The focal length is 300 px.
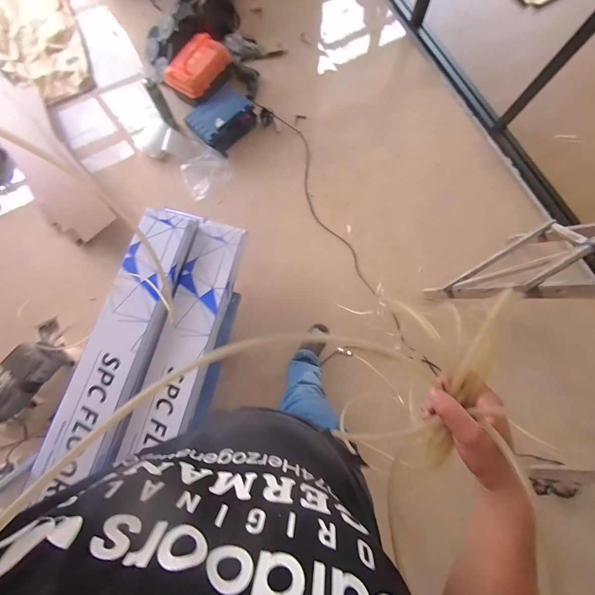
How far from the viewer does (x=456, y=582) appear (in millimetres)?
353

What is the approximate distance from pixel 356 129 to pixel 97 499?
2209mm

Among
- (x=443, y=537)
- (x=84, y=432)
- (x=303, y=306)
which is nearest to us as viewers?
(x=443, y=537)

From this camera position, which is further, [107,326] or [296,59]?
[296,59]

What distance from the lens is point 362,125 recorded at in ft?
6.552

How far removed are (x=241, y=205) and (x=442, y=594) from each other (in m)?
1.637

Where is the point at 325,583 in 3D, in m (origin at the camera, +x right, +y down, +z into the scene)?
(0.019, 0.189, 0.202)

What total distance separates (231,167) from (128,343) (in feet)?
3.776

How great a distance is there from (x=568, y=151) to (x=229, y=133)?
1997mm

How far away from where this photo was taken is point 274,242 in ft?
5.099

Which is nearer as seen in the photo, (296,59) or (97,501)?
(97,501)

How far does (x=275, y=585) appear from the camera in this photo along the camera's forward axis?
0.196 metres

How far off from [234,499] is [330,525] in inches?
3.28

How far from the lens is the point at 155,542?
207mm

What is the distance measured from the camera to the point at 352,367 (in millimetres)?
1494

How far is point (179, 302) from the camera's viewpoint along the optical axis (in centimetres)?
121.5

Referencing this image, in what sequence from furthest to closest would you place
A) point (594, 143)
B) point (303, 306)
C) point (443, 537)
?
1. point (594, 143)
2. point (303, 306)
3. point (443, 537)

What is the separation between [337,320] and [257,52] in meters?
1.809

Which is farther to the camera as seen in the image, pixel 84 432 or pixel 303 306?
pixel 303 306

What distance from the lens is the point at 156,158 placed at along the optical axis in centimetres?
178.7

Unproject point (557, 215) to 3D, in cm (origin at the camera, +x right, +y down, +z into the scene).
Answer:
(138.6, -43.7, 162.1)

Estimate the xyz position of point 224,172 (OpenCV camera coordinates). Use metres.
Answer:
(-0.422, -0.723, 1.762)

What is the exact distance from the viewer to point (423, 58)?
2.006m
